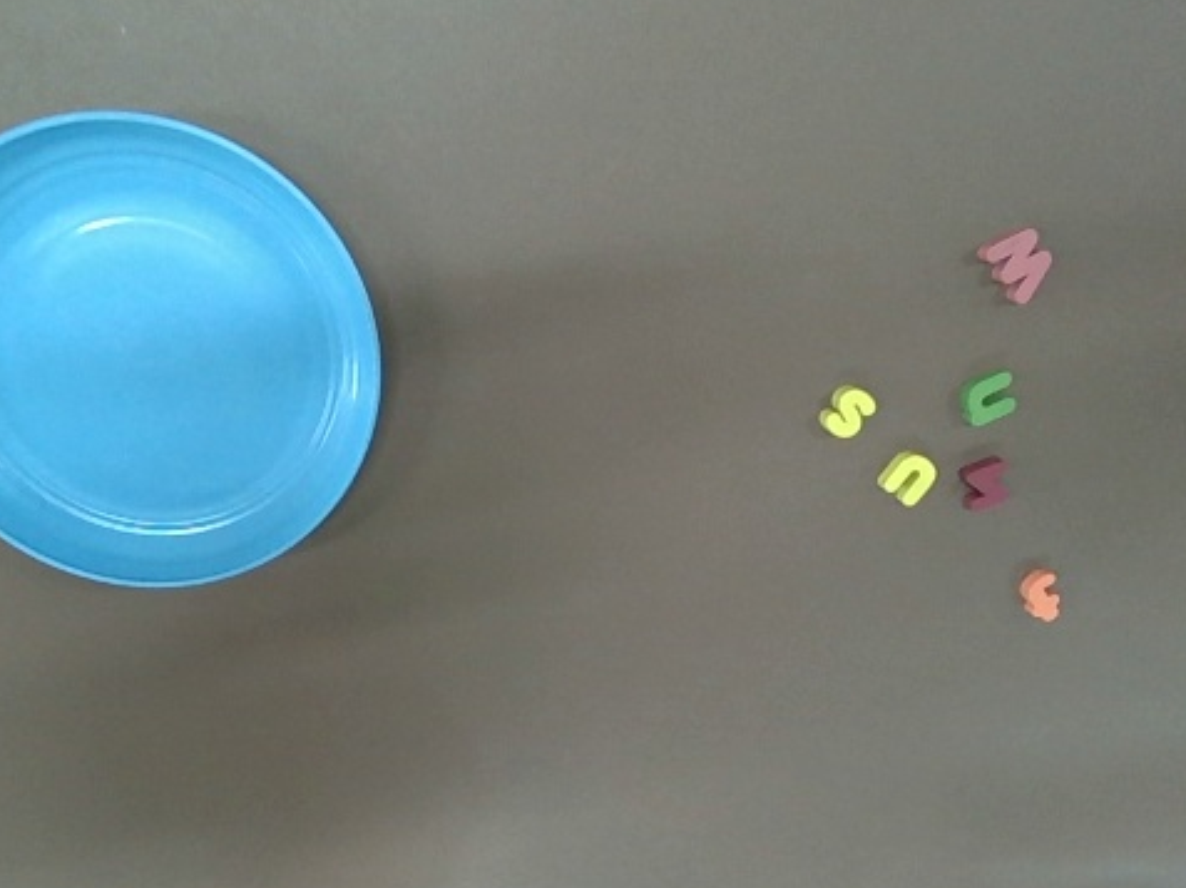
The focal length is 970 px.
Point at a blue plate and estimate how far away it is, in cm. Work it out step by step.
Location: (135, 346)
Edge pixels: (131, 113), (131, 583)
Size in the image = 583 - 113 = 470 px
Physical size ≈ 19.4 cm
Depth = focal length · physical size / size in the image = 970 · 19.4 / 470 = 40.0 cm
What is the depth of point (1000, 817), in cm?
60.3
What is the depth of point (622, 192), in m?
0.417
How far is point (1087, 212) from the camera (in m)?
0.451
